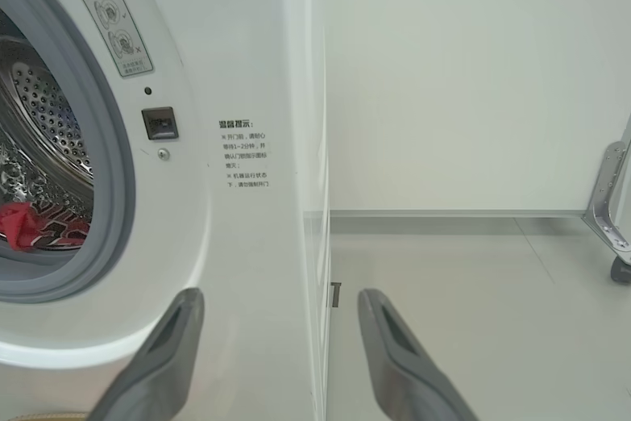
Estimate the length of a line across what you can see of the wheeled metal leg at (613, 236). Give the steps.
True size ≈ 23.0 cm
Edges: (601, 164), (622, 282)
Size in pixels = √((622 - 601)² + (282 - 164)²) = 120 px
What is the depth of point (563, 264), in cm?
77.0
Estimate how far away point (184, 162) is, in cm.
26.7
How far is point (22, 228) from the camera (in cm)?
40.2
